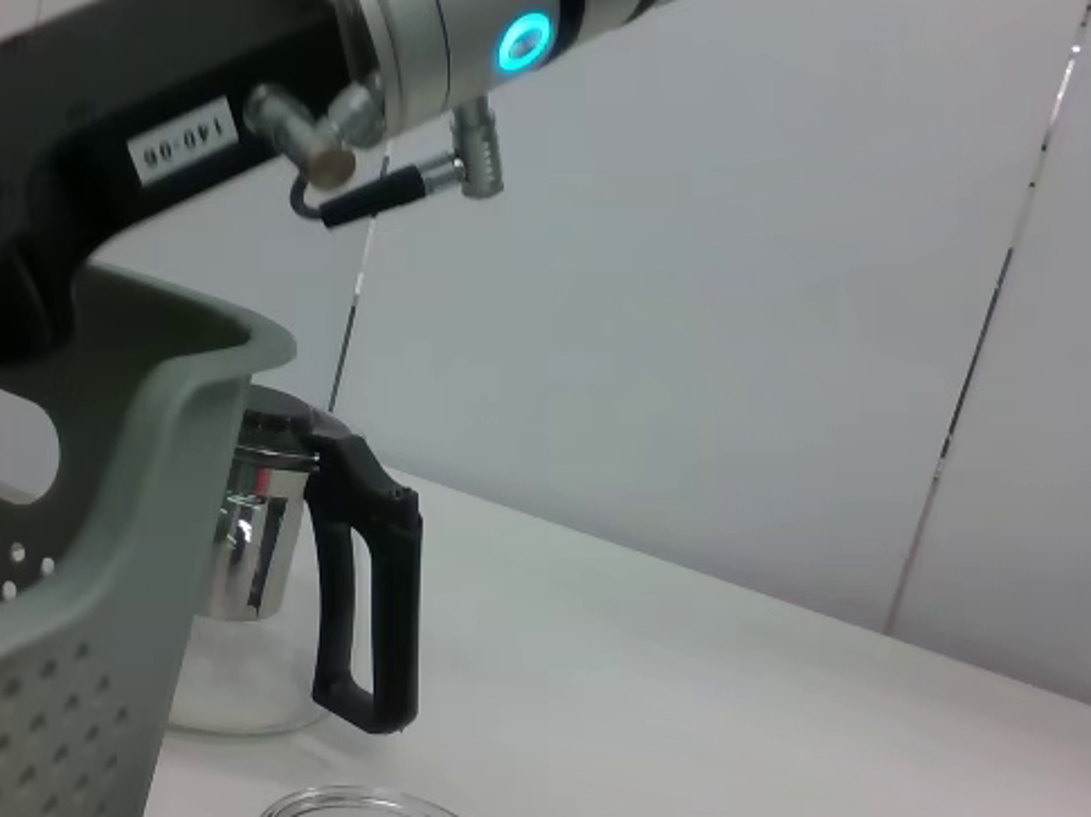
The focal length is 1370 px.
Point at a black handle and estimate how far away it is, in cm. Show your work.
Location: (352, 491)
Edges: (362, 439), (371, 732)
Size in pixels = √((371 − 362)² + (732 − 439)²) = 293 px
True size ≈ 10.7 cm
Depth = focal length × true size / size in pixels = 1370 × 10.7 / 293 = 50.0 cm
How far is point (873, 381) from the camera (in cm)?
81.8
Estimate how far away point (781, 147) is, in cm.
81.4
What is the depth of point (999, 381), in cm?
79.4
